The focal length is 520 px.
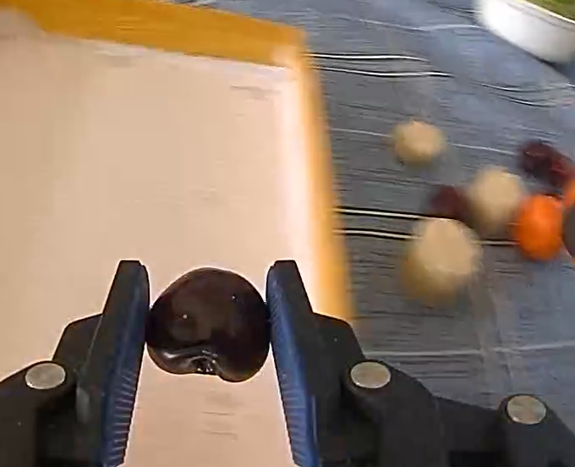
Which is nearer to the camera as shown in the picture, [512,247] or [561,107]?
[512,247]

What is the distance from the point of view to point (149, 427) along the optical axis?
0.189 m

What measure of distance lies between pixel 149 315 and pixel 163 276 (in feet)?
0.397

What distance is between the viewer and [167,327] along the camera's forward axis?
0.114m

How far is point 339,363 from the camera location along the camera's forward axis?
96 mm

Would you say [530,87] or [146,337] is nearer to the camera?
[146,337]

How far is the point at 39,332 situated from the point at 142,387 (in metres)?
0.049

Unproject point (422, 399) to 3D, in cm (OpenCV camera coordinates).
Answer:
(2.3, 2.9, 8.3)

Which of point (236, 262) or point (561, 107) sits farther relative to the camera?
point (561, 107)

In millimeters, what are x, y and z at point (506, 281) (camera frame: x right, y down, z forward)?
(128, 32, 284)

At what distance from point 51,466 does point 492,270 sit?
0.268 meters

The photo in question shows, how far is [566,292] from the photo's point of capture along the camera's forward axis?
0.944 ft

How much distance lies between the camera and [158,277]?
0.764ft

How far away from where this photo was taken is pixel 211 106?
31.8cm

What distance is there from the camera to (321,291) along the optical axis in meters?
0.225

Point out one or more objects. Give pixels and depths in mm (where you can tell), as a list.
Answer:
- glossy dark plum (205, 322): 115 mm
- tray (320, 128)

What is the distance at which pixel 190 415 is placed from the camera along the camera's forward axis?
19.7 centimetres

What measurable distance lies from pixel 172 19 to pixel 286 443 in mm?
268
